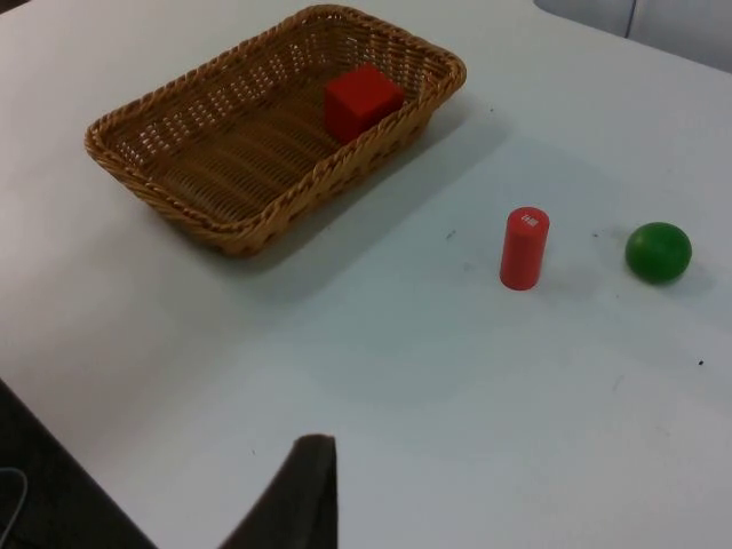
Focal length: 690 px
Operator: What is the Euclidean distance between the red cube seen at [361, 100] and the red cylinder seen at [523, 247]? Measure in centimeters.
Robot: 19.4
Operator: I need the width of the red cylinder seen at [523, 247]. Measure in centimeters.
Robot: 2.8
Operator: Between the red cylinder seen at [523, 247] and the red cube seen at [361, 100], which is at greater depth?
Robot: red cube
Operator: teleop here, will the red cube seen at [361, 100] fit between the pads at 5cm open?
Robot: No.
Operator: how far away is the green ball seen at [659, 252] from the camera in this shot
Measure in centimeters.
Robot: 49.3
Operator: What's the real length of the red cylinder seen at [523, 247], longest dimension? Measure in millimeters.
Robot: 64
